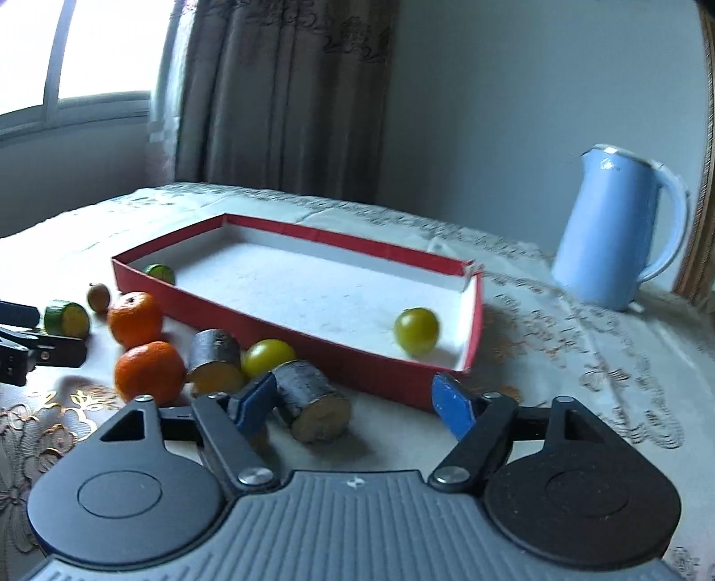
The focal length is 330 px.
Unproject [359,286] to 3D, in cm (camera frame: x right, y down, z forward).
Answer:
(0.4, -1.2, 33.4)

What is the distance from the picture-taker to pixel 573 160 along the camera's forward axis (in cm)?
88.2

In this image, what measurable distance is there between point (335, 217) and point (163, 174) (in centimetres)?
61.1

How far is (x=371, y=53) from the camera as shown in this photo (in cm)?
112.1

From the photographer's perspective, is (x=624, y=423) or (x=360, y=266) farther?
(x=360, y=266)

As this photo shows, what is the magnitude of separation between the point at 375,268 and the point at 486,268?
0.185 m

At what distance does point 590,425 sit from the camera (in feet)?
0.223

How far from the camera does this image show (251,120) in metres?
0.880

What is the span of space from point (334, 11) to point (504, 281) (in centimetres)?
121.9

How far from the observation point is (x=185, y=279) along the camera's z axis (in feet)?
0.995

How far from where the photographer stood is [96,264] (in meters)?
0.310

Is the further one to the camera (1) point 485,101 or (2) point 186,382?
(1) point 485,101

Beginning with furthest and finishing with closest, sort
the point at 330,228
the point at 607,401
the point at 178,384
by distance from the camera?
the point at 330,228
the point at 607,401
the point at 178,384

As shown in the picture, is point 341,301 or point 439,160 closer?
point 341,301

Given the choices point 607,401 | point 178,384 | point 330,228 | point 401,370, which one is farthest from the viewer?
point 330,228

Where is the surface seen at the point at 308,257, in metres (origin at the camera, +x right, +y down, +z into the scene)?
(-0.053, -0.046, 0.379)

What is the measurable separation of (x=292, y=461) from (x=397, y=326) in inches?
4.81

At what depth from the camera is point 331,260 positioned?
14.87 inches

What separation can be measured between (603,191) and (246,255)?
48.9cm

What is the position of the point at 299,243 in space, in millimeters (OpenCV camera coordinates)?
(-66, -64, 386)

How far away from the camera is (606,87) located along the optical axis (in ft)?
2.332

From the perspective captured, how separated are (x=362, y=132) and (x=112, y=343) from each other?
1.310 meters

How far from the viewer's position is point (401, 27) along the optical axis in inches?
42.10
